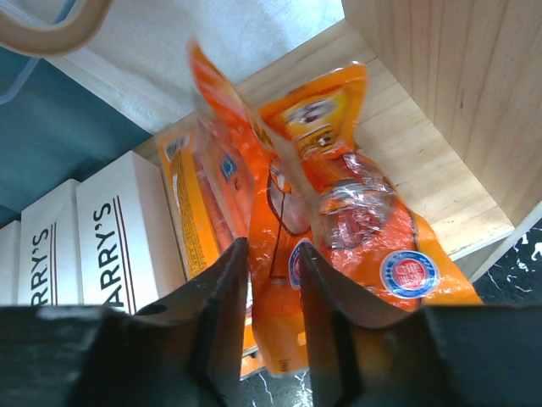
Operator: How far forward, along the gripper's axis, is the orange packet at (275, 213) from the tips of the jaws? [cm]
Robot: About 1.1 cm along the axis.
